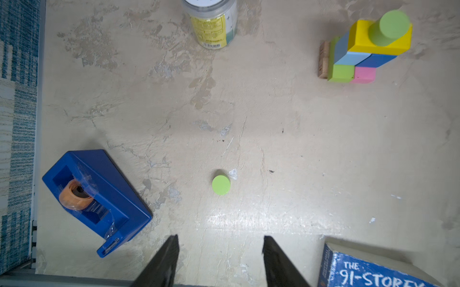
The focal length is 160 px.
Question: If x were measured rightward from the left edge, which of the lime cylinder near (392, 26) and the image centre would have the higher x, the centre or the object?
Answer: the object

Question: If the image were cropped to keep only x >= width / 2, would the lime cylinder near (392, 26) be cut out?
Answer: no

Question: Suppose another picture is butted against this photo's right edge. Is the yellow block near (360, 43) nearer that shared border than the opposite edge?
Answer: yes

